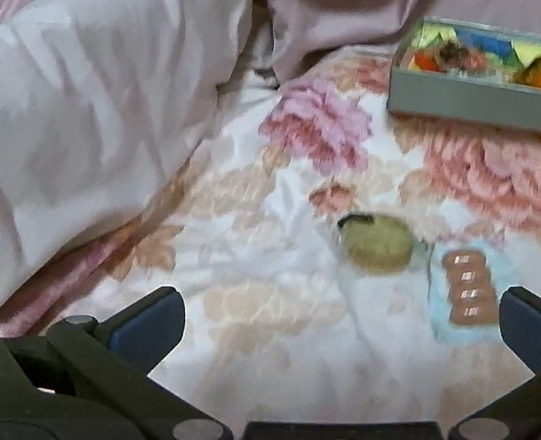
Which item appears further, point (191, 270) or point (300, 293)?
point (191, 270)

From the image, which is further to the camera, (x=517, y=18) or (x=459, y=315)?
(x=517, y=18)

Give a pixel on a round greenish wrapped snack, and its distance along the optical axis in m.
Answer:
(380, 242), 0.325 m

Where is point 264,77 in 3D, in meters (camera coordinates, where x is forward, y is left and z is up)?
(0.534, 0.008, 0.160)

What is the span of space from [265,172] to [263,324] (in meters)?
0.175

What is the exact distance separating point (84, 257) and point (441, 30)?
0.477 m

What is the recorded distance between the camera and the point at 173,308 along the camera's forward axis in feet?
0.431

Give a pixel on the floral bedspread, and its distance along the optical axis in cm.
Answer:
[272, 311], 28.6 cm

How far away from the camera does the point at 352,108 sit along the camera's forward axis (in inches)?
16.46

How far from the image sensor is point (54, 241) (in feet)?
0.877

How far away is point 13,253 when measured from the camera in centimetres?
24.3

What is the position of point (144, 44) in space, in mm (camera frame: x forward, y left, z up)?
(332, 95, 125)

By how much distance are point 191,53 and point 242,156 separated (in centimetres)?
11.1

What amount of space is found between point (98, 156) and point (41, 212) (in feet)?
0.188

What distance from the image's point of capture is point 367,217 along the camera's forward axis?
1.120 feet

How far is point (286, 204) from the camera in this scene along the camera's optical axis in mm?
387

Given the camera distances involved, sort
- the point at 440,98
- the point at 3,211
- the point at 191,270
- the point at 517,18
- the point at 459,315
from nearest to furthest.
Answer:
the point at 3,211
the point at 459,315
the point at 191,270
the point at 440,98
the point at 517,18

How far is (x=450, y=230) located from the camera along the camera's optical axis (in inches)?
13.94

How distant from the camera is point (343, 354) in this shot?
255 mm
